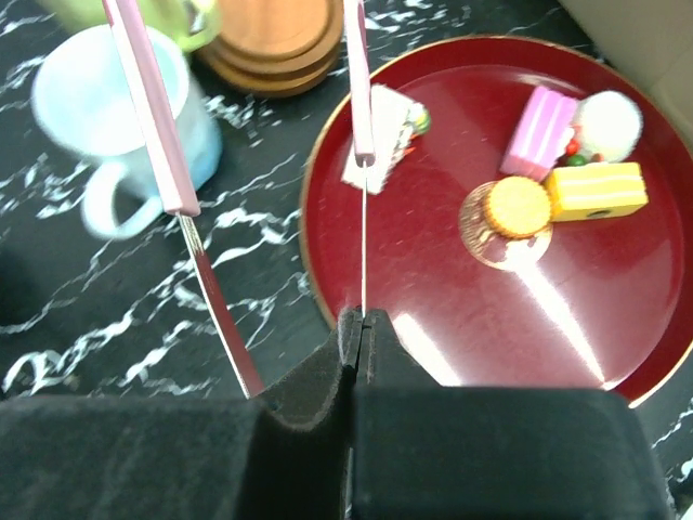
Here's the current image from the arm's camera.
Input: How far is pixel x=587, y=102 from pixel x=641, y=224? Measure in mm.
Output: approximately 103 millimetres
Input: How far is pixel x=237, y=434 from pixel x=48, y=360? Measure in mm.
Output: approximately 365 millimetres
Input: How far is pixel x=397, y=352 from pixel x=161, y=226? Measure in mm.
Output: approximately 298 millimetres
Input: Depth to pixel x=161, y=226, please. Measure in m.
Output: approximately 0.359 metres
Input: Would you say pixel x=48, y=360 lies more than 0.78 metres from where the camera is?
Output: no
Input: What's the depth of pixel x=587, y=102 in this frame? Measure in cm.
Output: approximately 34.3 centimetres
